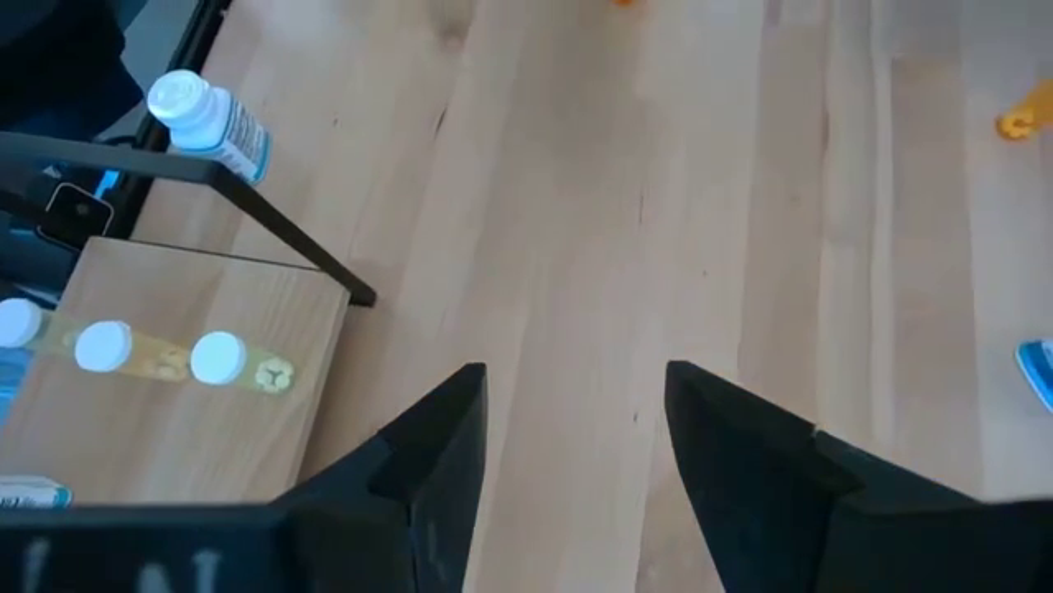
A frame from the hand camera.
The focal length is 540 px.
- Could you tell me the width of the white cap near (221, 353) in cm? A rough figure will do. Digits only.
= 3
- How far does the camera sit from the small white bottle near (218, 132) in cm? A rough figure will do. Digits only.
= 37
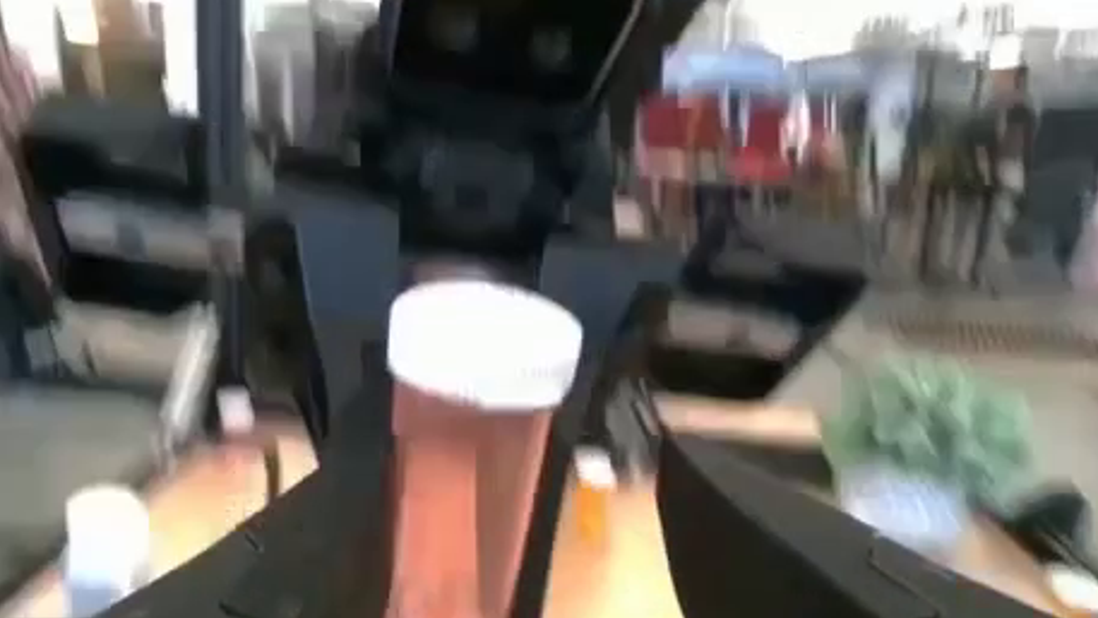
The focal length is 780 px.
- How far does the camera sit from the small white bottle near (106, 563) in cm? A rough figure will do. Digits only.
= 43
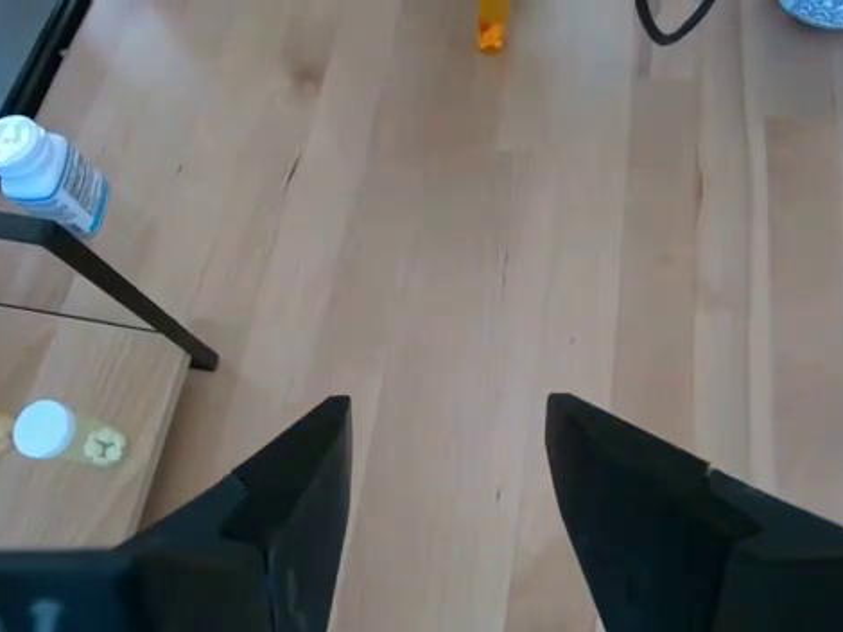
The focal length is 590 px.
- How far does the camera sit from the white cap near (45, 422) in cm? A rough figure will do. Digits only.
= 27
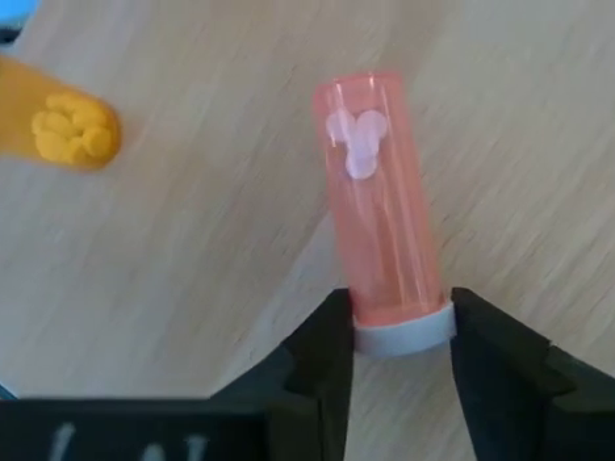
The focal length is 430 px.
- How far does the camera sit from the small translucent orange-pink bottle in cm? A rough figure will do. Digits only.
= 10
